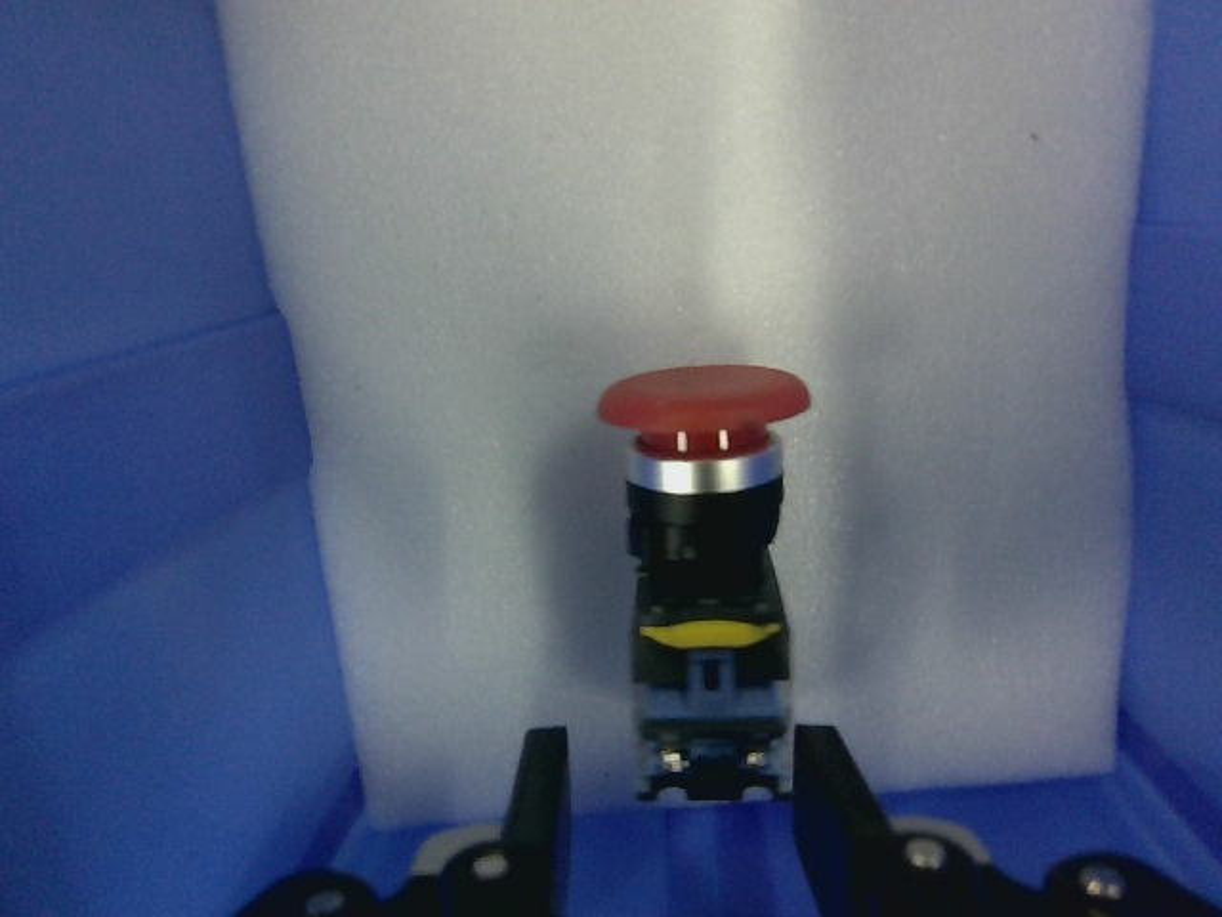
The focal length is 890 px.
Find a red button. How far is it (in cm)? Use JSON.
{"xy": [694, 411], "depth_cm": 15.6}
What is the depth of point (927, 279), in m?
0.176
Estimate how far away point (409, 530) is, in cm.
19.4
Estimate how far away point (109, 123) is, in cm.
13.7
